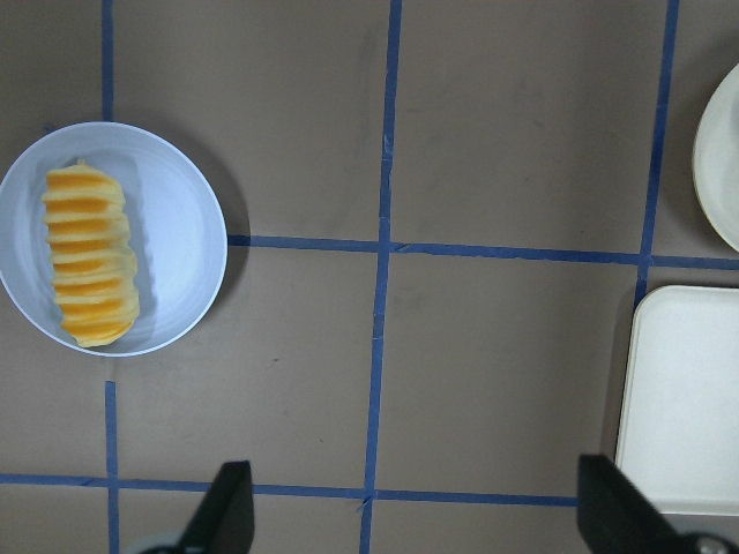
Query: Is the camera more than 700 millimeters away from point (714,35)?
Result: No
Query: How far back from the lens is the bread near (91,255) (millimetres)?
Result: 438
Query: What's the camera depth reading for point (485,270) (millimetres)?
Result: 487
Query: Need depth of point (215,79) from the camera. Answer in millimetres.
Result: 461
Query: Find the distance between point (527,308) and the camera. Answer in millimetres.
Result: 493
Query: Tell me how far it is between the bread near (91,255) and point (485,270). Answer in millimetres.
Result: 336
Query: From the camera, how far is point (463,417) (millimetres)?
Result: 508
